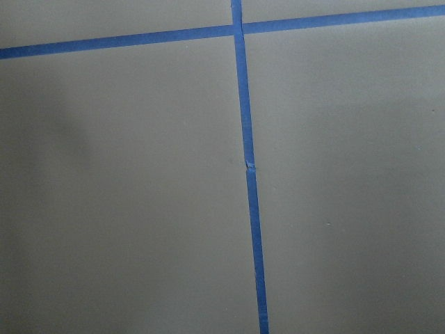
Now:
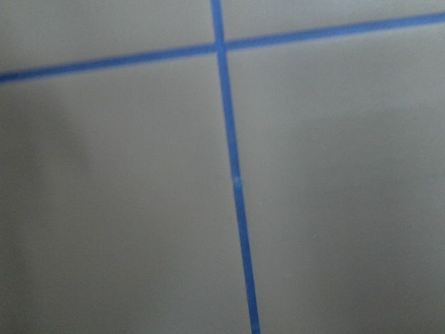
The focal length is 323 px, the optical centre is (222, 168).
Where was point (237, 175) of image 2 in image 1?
[251, 160]
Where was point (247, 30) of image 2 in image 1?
[266, 14]
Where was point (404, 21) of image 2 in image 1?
[425, 9]
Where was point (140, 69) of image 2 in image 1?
[155, 50]
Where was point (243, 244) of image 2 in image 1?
[253, 232]
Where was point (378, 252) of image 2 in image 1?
[390, 245]
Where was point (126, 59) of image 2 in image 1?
[141, 39]
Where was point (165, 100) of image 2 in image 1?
[180, 82]
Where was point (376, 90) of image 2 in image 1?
[395, 79]
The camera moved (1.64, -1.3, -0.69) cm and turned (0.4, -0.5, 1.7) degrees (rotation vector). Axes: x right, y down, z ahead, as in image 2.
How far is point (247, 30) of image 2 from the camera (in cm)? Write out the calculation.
Match in image 1: (266, 14)
Lens distortion: small
With the camera's turn undone = (266, 14) rotated by (-0.4, 0.5, -1.7) degrees = (264, 15)
Disparity in x = 264 − 247 = 17 px
Pixels from centre = 264 − 222 = 42 px
Depth = (focal length × move right − pixels from centre × move ahead) ÷ disparity = (323 × 1.64 − 42 × (-0.69)) ÷ 17 = (529.72 − (-28.98)) ÷ 17 = 558.7 ÷ 17 = 32.9 cm
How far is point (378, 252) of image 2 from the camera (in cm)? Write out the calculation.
Match in image 1: (390, 245)
Lens distortion: small
With the camera's turn undone = (390, 245) rotated by (-0.4, 0.5, -1.7) degrees = (396, 243)
Disparity in x = 396 − 378 = 18 px
Pixels from centre = 396 − 222 = 174 px
Depth = (focal length × move right − pixels from centre × move ahead) ÷ disparity = (323 × 1.64 − 174 × (-0.69)) ÷ 18 = (529.72 − (-120.06)) ÷ 18 = 649.78 ÷ 18 = 36.1 cm
